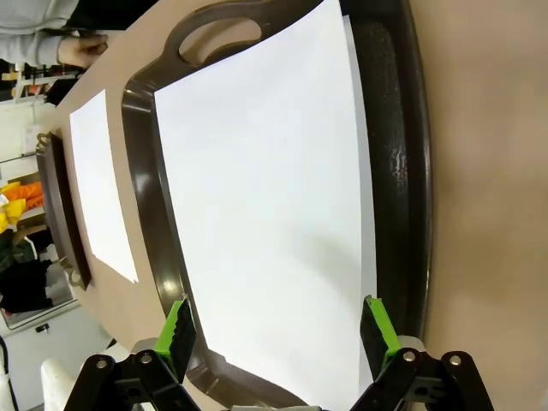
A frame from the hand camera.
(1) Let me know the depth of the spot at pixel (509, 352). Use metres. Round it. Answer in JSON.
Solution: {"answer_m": 0.14}
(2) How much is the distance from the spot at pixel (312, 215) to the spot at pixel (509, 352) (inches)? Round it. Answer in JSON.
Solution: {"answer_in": 6}
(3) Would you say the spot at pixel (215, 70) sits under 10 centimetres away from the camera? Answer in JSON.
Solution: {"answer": false}
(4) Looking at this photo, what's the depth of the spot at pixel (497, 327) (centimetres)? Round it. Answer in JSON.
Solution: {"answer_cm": 14}
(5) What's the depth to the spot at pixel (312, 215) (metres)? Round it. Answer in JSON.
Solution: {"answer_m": 0.20}
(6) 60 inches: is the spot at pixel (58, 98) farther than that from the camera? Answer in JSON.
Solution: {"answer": true}
